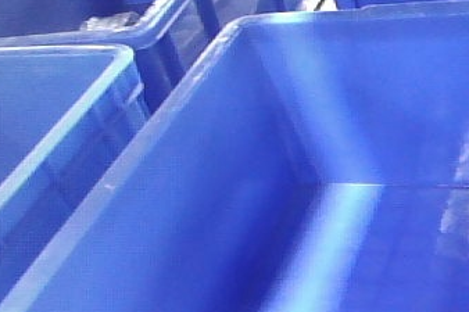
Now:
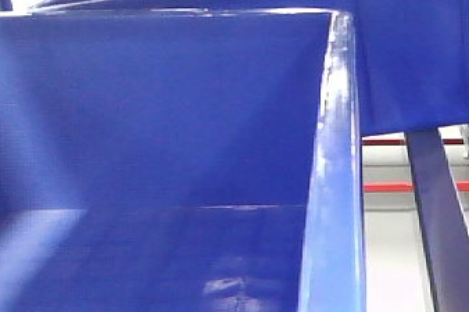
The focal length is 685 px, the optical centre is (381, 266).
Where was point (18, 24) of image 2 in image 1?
[330, 27]
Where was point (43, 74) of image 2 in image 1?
[351, 69]
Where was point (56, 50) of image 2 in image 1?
[364, 48]
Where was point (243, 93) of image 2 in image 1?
out of view
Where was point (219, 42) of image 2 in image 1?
out of view
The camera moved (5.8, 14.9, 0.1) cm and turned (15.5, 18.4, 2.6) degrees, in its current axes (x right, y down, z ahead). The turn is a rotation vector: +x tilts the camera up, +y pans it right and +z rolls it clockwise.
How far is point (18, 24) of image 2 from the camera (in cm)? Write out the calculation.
In image 1: (330, 27)
Lens distortion: small
With the camera's turn undone = (330, 27) rotated by (-15.5, -18.4, -2.6) degrees = (96, 220)
Disparity in y = 220 - 24 = 196 px
Pixels from centre = 220 - 266 = -46 px
Depth = (focal length * move down - pixels from centre * move ahead) / disparity = (685 * 14.9 - (-46) * 0.1) / 196 = (10206.5 - (-4.6)) / 196 = 10211.1 / 196 = 52.1 cm
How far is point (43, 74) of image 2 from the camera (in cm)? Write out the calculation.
In image 1: (351, 69)
Lens distortion: small
With the camera's turn undone = (351, 69) rotated by (-15.5, -18.4, -2.6) degrees = (119, 261)
Disparity in y = 261 - 74 = 187 px
Pixels from centre = 261 - 266 = -5 px
Depth = (focal length * move down - pixels from centre * move ahead) / disparity = (685 * 14.9 - (-5) * 0.1) / 187 = (10206.5 - (-0.5)) / 187 = 10207 / 187 = 54.6 cm
